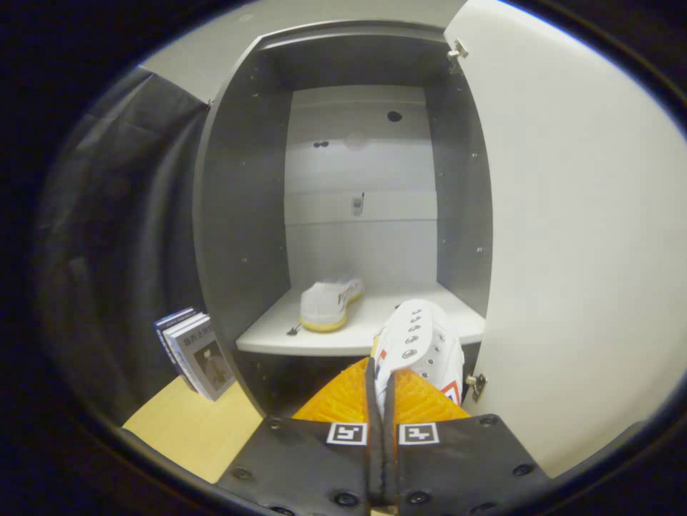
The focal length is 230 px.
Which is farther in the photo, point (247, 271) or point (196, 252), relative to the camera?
point (247, 271)

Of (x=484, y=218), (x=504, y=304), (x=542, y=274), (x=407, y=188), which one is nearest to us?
(x=542, y=274)

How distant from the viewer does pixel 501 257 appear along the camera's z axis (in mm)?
219

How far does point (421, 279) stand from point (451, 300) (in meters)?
0.136

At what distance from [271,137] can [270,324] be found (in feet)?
1.293

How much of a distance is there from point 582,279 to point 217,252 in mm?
357

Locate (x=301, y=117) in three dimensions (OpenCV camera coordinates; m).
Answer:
(-0.121, -0.397, 0.478)

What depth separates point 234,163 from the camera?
0.279 m

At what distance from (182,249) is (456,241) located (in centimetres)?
87.5

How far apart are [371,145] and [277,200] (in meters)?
0.252

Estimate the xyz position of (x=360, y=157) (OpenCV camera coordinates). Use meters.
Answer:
(0.029, -0.259, 0.482)

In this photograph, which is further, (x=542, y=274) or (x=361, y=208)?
(x=361, y=208)

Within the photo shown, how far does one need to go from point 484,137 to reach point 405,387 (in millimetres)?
328

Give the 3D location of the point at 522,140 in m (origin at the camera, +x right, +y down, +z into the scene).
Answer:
(0.163, -0.136, 0.149)

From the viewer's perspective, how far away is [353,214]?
497 mm

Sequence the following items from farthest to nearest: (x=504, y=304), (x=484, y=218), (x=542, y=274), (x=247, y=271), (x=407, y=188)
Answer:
(x=407, y=188), (x=247, y=271), (x=484, y=218), (x=504, y=304), (x=542, y=274)

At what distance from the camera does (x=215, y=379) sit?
0.467 m

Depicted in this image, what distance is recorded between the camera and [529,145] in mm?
140

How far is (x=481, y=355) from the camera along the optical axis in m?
0.247

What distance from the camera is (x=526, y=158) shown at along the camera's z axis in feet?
0.497

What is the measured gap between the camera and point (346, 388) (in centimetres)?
10.3

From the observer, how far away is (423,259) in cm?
50.0

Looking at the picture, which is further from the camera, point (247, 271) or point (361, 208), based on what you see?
point (361, 208)
